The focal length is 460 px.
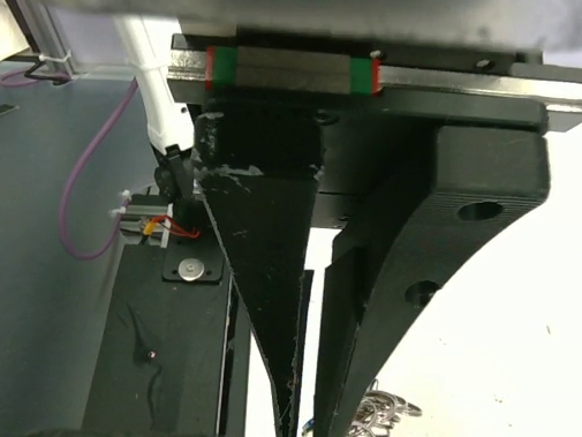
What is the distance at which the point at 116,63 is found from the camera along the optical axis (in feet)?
2.30

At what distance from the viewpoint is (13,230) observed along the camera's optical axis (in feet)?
1.81

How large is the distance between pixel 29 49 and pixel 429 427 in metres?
0.77

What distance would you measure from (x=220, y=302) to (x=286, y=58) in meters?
0.46

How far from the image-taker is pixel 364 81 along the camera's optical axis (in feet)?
0.25

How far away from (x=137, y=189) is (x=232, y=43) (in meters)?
0.55

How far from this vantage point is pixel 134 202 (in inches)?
22.47

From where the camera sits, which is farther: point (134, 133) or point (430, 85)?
point (134, 133)

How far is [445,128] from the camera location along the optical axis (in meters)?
0.08

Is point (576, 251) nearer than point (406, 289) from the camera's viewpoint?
No

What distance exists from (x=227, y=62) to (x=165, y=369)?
1.478 feet

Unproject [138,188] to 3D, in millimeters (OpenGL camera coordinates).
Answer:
(-199, 39, -594)

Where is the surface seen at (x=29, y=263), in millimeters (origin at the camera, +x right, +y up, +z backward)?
(-306, -53, -528)

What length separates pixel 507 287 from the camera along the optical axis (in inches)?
21.31

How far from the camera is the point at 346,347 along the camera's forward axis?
0.398 feet

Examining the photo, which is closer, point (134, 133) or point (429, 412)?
point (429, 412)

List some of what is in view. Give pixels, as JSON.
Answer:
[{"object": "coils", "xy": [384, 411]}]

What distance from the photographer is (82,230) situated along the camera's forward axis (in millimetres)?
556
